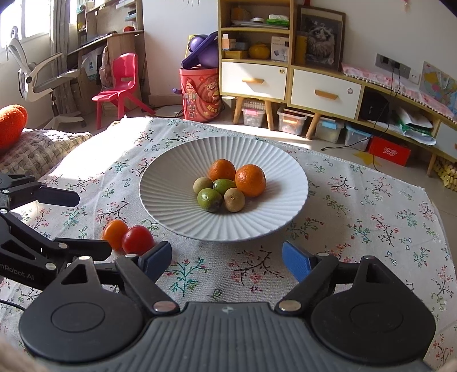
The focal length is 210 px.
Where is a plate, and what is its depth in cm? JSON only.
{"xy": [177, 160], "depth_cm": 31.3}
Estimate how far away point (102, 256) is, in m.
0.148
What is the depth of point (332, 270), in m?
0.075
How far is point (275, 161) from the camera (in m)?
0.306
